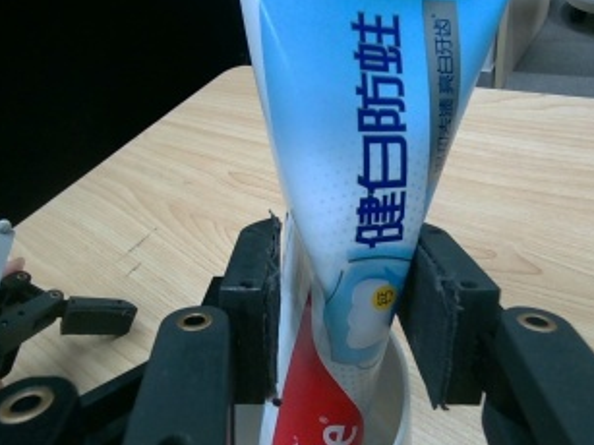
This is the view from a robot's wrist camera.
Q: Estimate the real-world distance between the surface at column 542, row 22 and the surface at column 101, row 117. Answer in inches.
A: 64.3 inches
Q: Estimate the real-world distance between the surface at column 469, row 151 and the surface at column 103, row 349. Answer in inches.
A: 11.6 inches
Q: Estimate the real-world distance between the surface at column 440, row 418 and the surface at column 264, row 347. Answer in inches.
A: 6.0 inches
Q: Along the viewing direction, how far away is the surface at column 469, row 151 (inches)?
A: 12.5 inches
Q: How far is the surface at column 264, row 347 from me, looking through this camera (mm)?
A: 76 millimetres
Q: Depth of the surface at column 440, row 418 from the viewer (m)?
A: 0.191 metres
